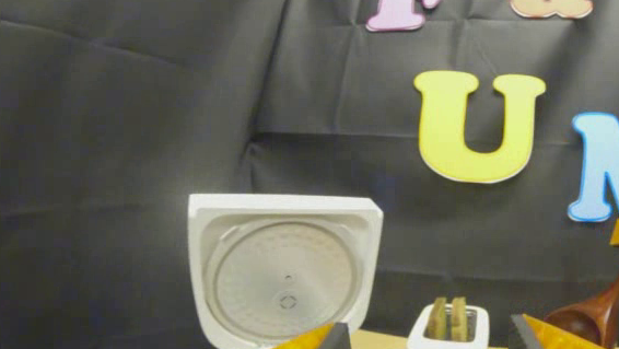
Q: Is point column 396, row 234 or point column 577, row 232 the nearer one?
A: point column 577, row 232
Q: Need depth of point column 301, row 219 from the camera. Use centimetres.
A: 42.0 centimetres
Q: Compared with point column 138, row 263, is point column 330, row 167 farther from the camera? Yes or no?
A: yes
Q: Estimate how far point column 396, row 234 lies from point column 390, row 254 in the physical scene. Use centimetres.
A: 6.6 centimetres
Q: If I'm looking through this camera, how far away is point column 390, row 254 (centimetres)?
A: 90.7 centimetres
